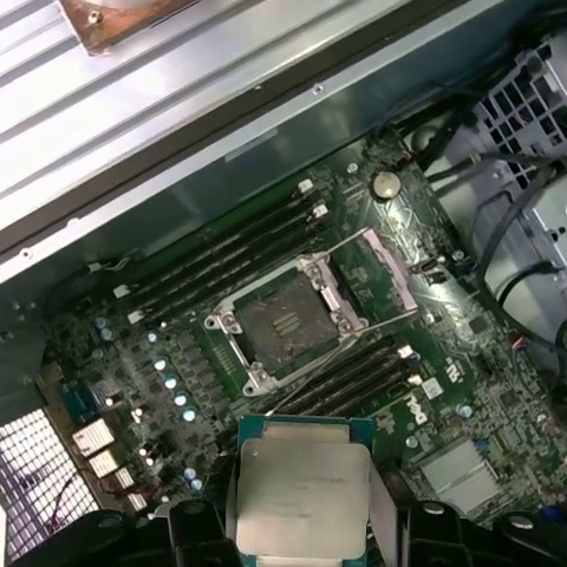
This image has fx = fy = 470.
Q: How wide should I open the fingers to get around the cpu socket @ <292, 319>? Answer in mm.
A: approximately 87 mm
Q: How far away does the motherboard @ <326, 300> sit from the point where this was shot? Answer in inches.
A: approximately 13.2 in
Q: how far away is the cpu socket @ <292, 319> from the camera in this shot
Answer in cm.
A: approximately 33.9 cm
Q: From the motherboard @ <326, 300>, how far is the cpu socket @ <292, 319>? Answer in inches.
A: approximately 1.1 in
